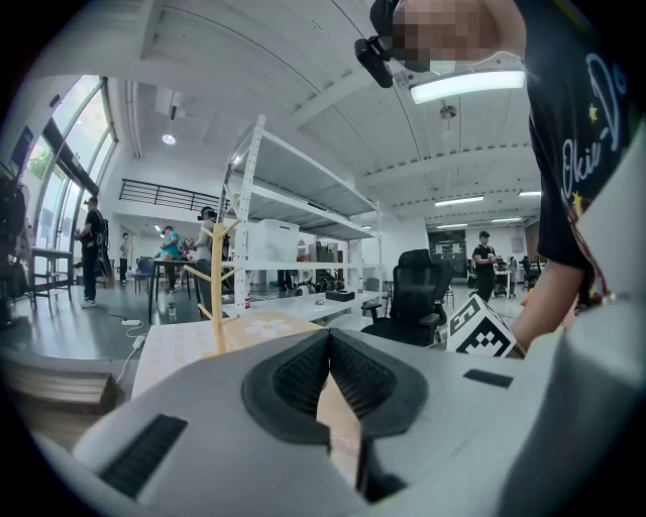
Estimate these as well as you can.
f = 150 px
Operator: Given pixel (326, 332) and the tree at (215, 287), return the one farther from the camera.
Robot: The tree at (215, 287).
Operator: Given pixel (419, 342) and pixel (441, 169), return the one farther from the camera.
Robot: Pixel (441, 169).
Operator: Given pixel (196, 334) and pixel (383, 198), return the one farther from the camera.
Robot: Pixel (383, 198).
Operator: Given pixel (414, 306) and pixel (249, 317), return the one farther from the camera.
Robot: Pixel (414, 306).
Operator: Work out how far pixel (441, 169) is from the tree at (215, 287). In centimetres, please.
Robot: 334 cm.
